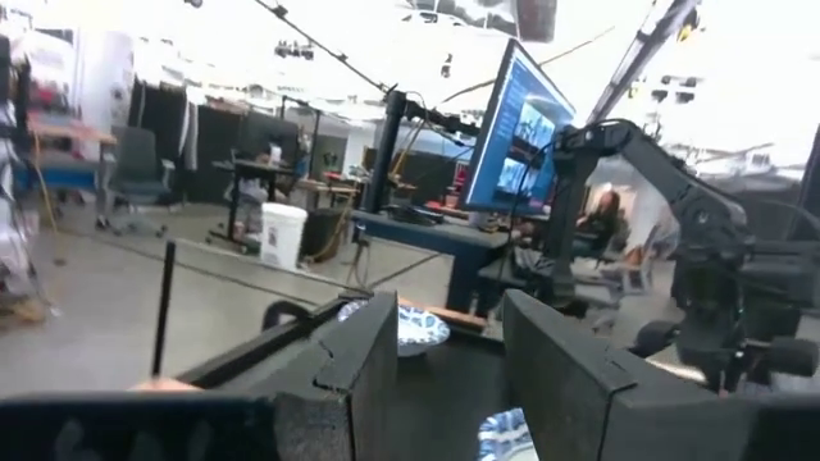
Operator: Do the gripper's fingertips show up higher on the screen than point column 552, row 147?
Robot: no
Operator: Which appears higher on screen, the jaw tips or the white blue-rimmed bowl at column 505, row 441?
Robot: the jaw tips
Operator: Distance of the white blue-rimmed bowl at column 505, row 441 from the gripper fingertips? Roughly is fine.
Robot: 15 inches
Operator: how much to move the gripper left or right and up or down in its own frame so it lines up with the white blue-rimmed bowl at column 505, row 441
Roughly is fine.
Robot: right 3 inches, then down 12 inches
